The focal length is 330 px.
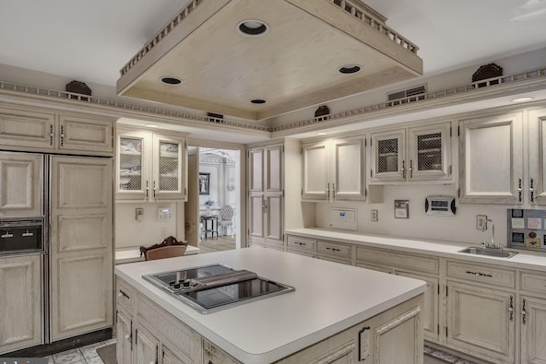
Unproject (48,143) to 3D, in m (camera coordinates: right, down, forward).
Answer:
(-1.94, -0.34, 2.87)

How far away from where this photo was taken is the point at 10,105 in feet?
8.89

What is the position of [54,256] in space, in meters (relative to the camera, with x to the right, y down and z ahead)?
(-1.91, 0.66, 2.90)

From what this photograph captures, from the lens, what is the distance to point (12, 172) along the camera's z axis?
8.94 ft

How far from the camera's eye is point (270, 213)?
4.57m

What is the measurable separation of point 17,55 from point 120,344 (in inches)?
92.9

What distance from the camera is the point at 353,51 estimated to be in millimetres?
1294

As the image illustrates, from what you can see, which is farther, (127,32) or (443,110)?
(443,110)

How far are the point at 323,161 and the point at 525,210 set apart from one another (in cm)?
216

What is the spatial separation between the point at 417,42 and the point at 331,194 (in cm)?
210

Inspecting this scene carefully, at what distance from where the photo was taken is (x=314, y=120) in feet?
12.6

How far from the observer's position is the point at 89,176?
307 cm

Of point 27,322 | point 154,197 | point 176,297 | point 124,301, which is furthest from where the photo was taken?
point 154,197

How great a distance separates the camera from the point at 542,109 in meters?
2.56

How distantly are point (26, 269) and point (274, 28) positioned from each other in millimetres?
2937

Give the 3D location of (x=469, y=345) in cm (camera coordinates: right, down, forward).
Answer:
(163, 135, 267)

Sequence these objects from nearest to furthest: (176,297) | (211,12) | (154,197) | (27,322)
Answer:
(211,12)
(176,297)
(27,322)
(154,197)

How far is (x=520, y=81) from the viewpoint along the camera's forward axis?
236 centimetres

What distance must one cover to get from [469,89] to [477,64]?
12.1 inches

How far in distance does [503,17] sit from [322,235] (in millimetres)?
2600

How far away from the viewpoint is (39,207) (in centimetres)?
283

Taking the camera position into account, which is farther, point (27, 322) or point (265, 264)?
point (27, 322)

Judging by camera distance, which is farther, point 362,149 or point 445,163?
point 362,149
